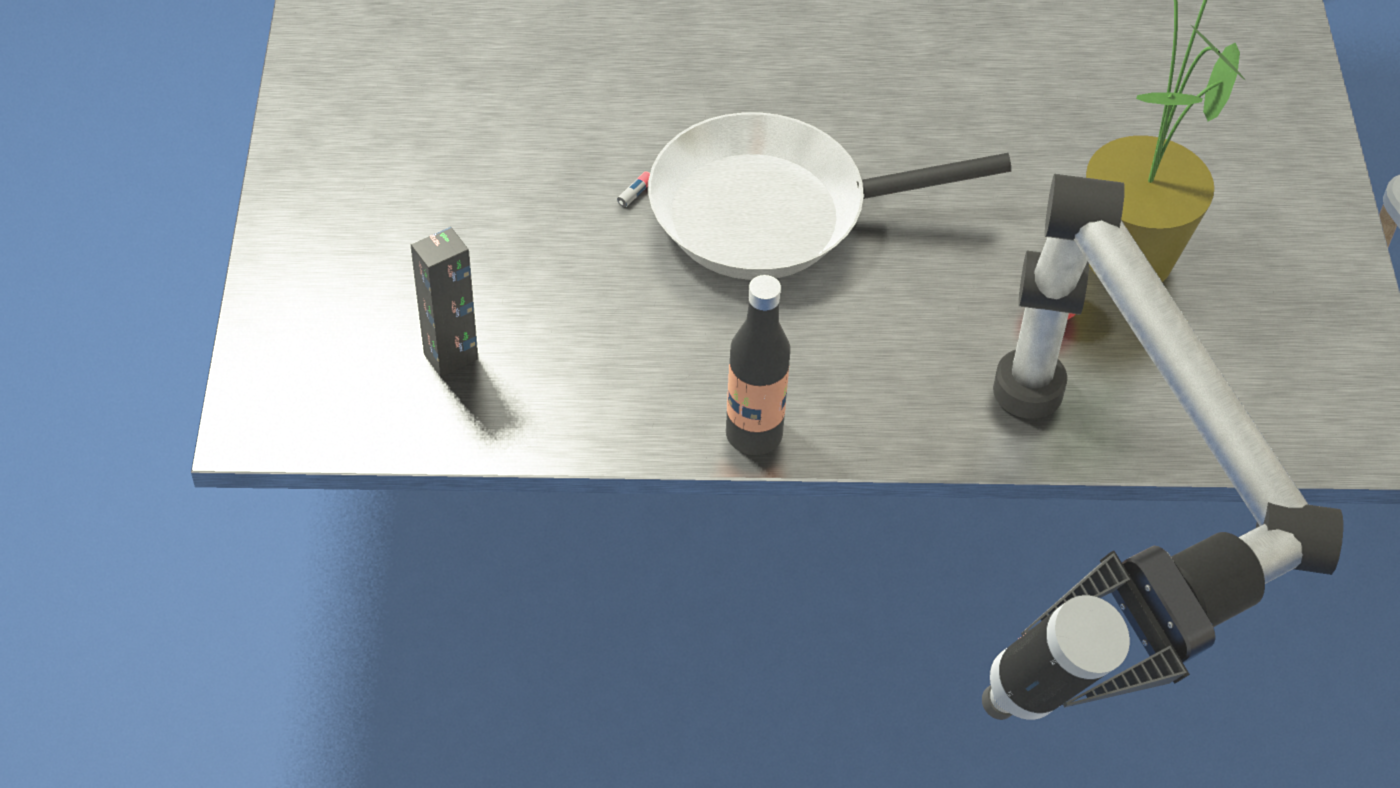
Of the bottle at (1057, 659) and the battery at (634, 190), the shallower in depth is the bottle.
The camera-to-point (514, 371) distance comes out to 2.31 meters.
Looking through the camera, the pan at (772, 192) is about 2.47 meters away.
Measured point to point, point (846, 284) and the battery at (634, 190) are 0.27 meters apart.
